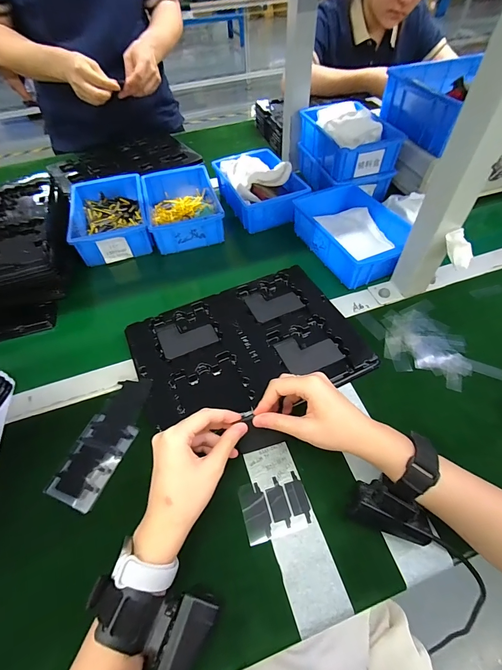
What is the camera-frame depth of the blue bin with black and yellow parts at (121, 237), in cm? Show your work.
Opposite edges: (97, 179), (113, 263)
True size across the view ≈ 16.9 cm
Size in the image = √((113 - 97)² + (263 - 179)²) = 86 px
Focal length ≈ 320 px
Depth = focal length · true size / size in the image = 320 · 16.9 / 86 = 62.9 cm
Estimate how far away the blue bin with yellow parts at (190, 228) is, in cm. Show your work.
Opposite edges: (175, 169), (192, 250)
True size across the view ≈ 16.5 cm
Size in the image = √((192 - 175)² + (250 - 169)²) = 83 px
Depth = focal length · true size / size in the image = 320 · 16.5 / 83 = 63.6 cm
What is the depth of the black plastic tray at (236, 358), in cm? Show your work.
Opposite edges: (149, 414), (363, 338)
True size across the view ≈ 32.3 cm
Size in the image = √((363 - 149)² + (414 - 338)²) = 227 px
Depth = focal length · true size / size in the image = 320 · 32.3 / 227 = 45.5 cm
